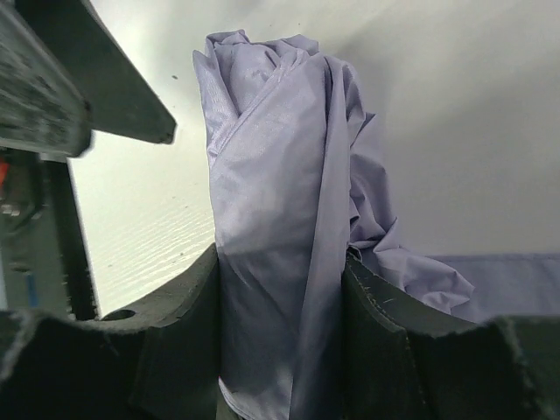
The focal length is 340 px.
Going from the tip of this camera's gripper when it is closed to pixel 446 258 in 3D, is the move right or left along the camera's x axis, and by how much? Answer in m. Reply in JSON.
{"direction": "right", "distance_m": 0.072}

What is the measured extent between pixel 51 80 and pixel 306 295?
3.29 inches

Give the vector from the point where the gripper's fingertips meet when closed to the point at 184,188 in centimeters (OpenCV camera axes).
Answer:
(-6.2, -3.1, 7.8)

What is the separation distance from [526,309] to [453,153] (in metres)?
0.07

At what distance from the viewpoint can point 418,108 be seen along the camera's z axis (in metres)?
0.15

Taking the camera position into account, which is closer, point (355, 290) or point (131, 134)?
point (355, 290)

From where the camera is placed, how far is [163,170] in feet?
0.78

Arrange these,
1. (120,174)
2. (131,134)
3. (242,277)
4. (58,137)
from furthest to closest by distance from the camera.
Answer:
(120,174)
(131,134)
(242,277)
(58,137)

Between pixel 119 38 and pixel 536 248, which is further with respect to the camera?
pixel 119 38

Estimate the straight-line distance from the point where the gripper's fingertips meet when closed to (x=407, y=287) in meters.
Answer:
0.06

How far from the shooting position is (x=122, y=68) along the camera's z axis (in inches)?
6.76

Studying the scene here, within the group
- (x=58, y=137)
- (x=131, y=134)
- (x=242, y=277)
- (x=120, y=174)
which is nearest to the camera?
(x=58, y=137)

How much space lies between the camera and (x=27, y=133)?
0.09m

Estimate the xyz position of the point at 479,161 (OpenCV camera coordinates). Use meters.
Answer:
(0.082, -0.020, 0.139)

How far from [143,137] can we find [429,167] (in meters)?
0.14

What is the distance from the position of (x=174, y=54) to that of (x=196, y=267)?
17.7cm

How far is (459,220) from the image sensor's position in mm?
143

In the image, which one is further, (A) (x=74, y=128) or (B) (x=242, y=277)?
(B) (x=242, y=277)

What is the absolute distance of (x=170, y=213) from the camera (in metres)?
0.23

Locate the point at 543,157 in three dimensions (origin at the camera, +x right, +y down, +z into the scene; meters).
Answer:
(0.100, -0.020, 0.128)

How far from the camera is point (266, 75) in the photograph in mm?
136

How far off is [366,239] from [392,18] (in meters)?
0.10

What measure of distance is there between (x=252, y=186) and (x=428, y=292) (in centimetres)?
8.9

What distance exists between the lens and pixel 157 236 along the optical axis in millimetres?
240

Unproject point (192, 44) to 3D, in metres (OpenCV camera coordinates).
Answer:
(-0.057, -0.108, 0.225)

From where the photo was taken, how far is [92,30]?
0.17 m

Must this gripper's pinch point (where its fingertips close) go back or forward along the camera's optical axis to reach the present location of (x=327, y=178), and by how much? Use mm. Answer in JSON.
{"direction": "back", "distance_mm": 31}
